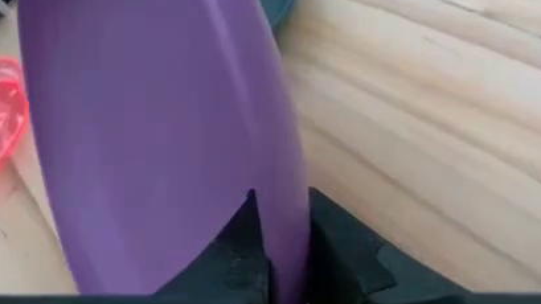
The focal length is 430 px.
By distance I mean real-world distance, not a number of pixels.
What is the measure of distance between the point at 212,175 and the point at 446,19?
200 millimetres

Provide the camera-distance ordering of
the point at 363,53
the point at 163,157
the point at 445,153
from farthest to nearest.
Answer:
the point at 363,53 → the point at 445,153 → the point at 163,157

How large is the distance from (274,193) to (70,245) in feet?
0.549

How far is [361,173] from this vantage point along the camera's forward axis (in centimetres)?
22.7

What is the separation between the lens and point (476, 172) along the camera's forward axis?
8.17 inches

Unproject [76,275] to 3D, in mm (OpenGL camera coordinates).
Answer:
(-92, -58, -200)

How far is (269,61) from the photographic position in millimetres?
76

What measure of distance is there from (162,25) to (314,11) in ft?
0.615

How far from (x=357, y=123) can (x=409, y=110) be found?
2.8 cm

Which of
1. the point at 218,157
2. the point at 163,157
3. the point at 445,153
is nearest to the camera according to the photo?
the point at 218,157

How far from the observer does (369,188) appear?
0.726 ft

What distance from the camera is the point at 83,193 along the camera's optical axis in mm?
198

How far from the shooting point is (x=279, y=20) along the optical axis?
27.4cm

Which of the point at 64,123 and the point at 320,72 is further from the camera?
the point at 320,72

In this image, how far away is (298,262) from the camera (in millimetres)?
77

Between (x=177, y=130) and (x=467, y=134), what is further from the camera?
(x=467, y=134)

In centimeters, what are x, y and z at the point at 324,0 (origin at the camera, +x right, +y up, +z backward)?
(3.8, 10.7, -29.9)

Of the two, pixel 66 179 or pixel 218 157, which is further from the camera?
pixel 66 179

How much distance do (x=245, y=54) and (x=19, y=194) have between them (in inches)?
11.88

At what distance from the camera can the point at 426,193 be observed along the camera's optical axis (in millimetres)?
211

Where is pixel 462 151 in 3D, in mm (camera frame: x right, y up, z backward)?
(94, 1, -215)

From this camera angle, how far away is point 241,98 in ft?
0.229

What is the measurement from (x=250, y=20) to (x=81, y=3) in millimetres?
118
